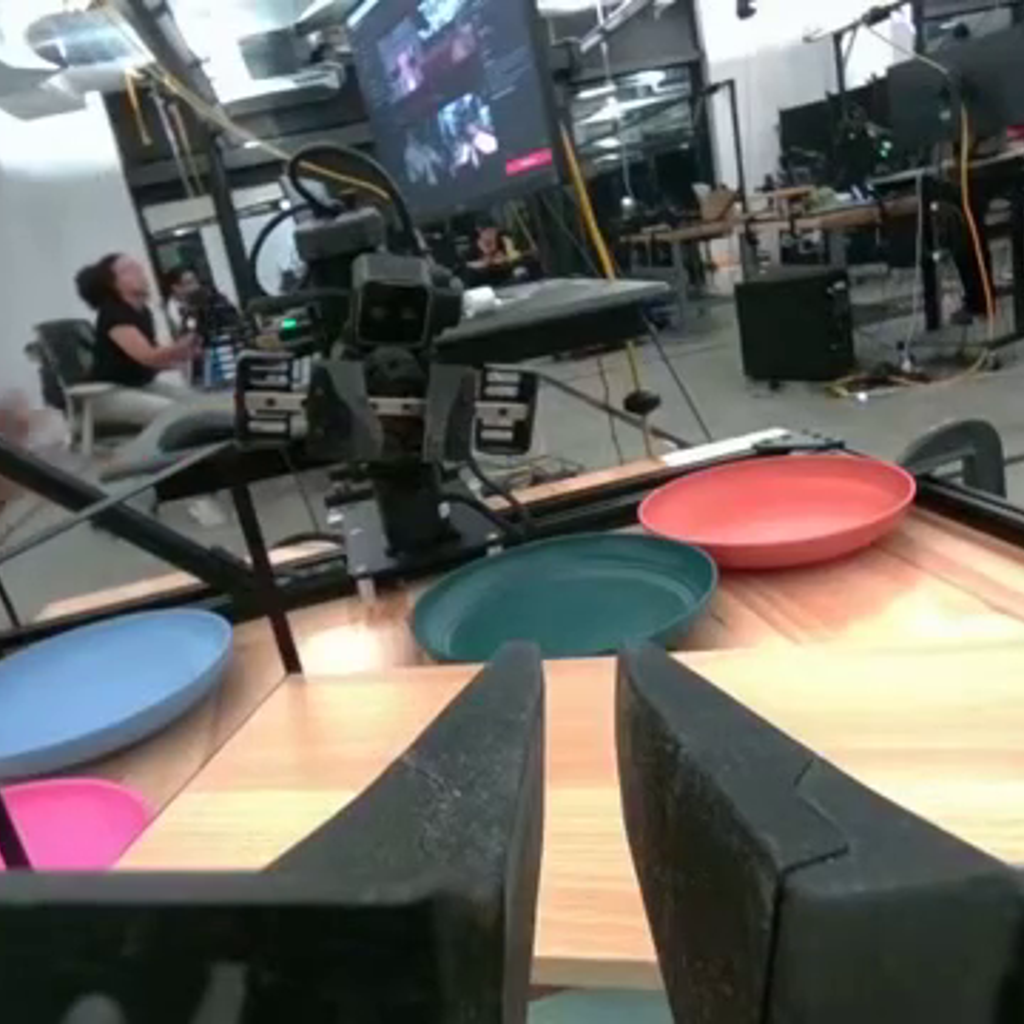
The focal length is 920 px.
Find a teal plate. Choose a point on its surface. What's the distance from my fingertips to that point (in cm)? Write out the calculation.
Where the fingertips would meet: at (588, 673), depth: about 10.9 cm
Teal plate: at (598, 593), depth: about 61.9 cm
Ahead = object depth - fingertip depth = 61.9 - 10.9 = 51.0 cm
Right of the fingertips: about 5.6 cm
Down from the fingertips: about 3.3 cm
Straight-line distance = sqrt(ahead^2 + right^2 + down^2) = sqrt(51.0^2 + 5.6^2 + 3.3^2) = 51.4 cm
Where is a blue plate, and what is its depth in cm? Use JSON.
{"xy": [66, 701], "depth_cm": 61.6}
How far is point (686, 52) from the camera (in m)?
4.495
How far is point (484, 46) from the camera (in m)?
1.161
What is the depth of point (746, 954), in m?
0.064
